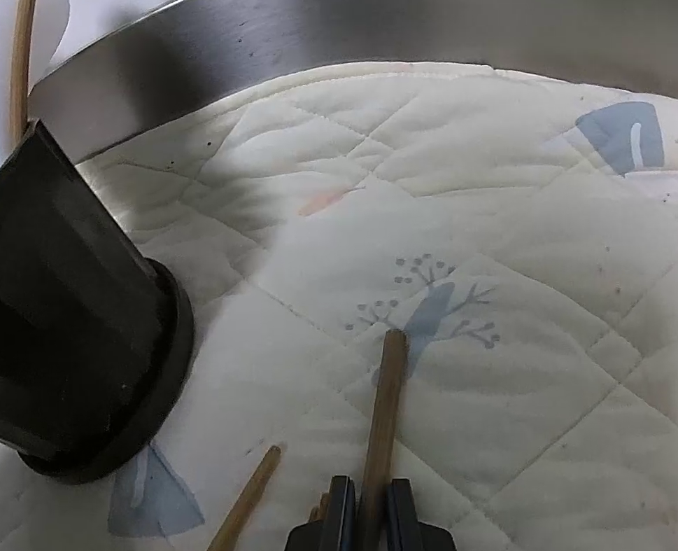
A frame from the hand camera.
Estimate how far from the lens the dark wooden chopstick at (389,397) is. Measure in centimeters. Return JSON.
Answer: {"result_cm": 13.3}
Work out how far the pot at (29,341) is from the camera's viewpoint. Measure in centimeters. Return JSON.
Answer: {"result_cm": 10.8}
What is the depth value of the surface at (278,440), in centimeters? Return JSON.
Answer: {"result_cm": 13.4}
what is distance of the surface at (625,440) to the camera
Measure in centimeters. Return JSON.
Answer: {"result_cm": 10.8}
distance from camera to the surface at (585,538), in centimeters? Return JSON.
Answer: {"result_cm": 9.2}
Between the surface at (323,97) and the surface at (471,460), what's closest to the camera? Return JSON.
Answer: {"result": "surface at (471,460)"}
